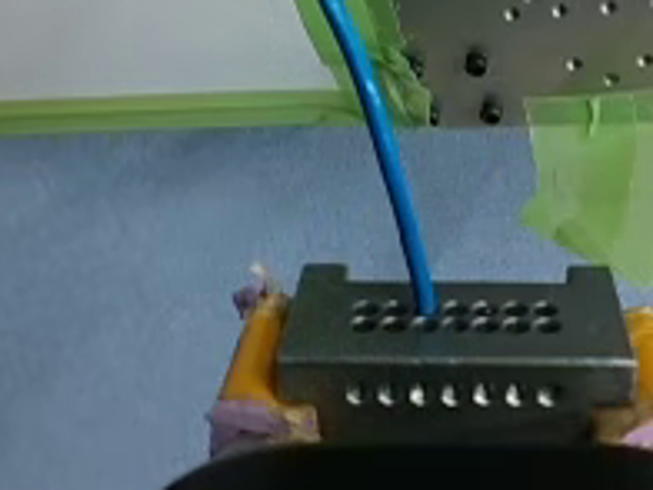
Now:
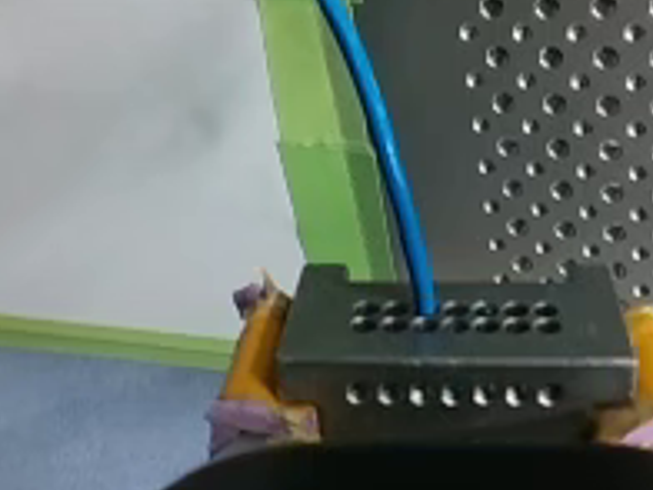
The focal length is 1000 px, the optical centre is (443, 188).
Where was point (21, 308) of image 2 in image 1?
[2, 91]
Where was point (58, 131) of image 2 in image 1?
out of view
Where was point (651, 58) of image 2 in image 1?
out of view
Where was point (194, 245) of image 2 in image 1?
out of view
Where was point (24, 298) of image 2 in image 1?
[3, 80]
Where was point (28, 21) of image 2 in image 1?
out of view
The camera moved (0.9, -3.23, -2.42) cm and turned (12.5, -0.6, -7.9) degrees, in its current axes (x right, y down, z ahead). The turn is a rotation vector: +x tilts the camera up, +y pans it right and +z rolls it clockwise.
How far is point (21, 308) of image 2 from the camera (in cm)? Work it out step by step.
Same point in image 1: (2, 91)
Lens distortion: small
Corrected for the turn = (2, 91) rotated by (-12.5, 0.6, 7.9) degrees = (18, 251)
Parallax in y = 251 - 308 = -57 px
Pixels from centre = 251 - 188 = 63 px
Depth = (focal length * move down - pixels from centre * move ahead) / parallax = (1000 * (-3.23) - 63 * (-2.42)) / (-57) = (-3230 - (-152.46)) / (-57) = -3077.54 / (-57) = 54.0 cm
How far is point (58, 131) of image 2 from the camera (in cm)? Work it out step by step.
Same point in image 1: out of view, so can't triangulate
Estimated depth ~ 46.4 cm
